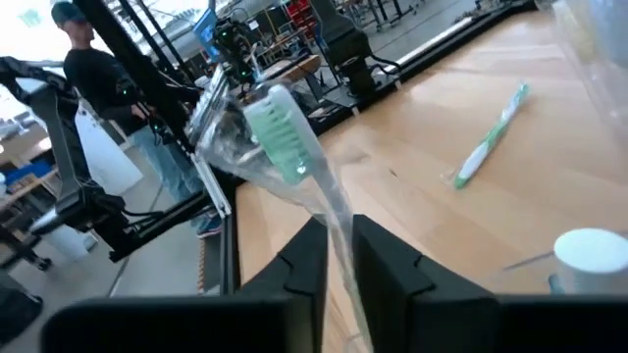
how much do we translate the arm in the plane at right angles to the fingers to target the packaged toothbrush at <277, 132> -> For the TCP to aim directly at the packaged toothbrush at <277, 132>, the required in-plane correction is 2.3cm left and 3.0cm up.
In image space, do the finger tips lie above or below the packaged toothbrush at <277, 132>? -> The finger tips appear below the packaged toothbrush at <277, 132> in the shot.
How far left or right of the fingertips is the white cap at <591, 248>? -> Taken left-right from the claw, the white cap at <591, 248> is located 7.5cm right.
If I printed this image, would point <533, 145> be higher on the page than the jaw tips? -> Yes.
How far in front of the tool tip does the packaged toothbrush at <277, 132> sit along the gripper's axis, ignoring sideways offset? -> Moving straight along its axis, the tool tip reaches the level of the packaged toothbrush at <277, 132> after 1.3cm.
